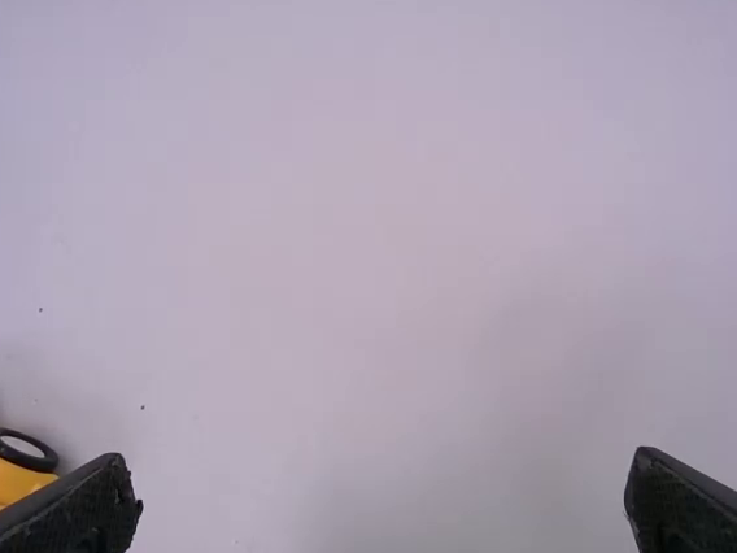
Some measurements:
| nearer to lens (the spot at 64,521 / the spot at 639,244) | spot at 64,521 |
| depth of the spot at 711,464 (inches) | 6.5 |
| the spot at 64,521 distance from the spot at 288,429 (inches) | 4.6 |
